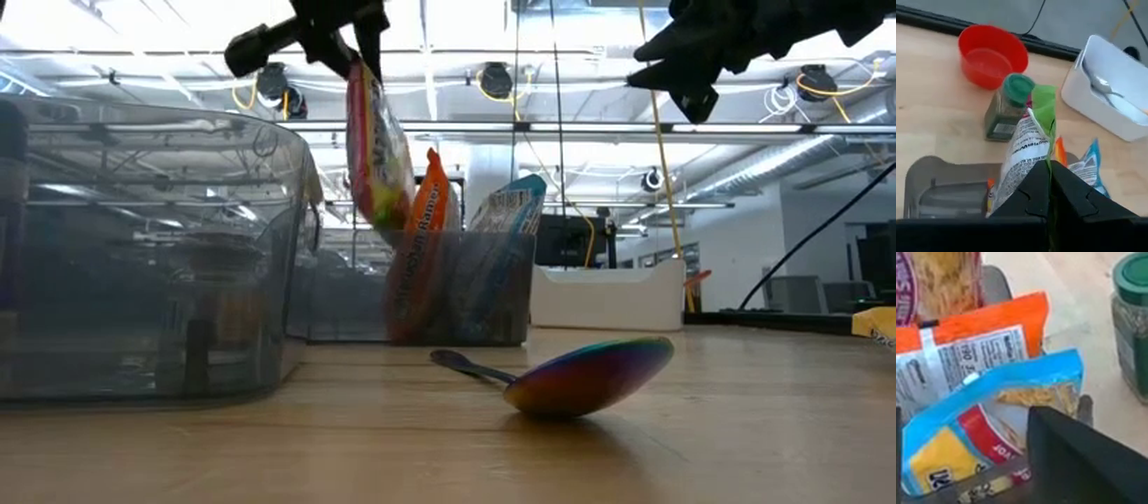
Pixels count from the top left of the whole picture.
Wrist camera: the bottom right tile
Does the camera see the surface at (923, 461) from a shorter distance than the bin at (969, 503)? Yes.
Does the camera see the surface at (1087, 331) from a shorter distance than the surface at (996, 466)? No.
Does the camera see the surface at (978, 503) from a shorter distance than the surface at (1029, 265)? Yes.
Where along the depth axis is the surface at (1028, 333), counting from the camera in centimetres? 31.5
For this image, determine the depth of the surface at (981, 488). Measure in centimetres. 31.7
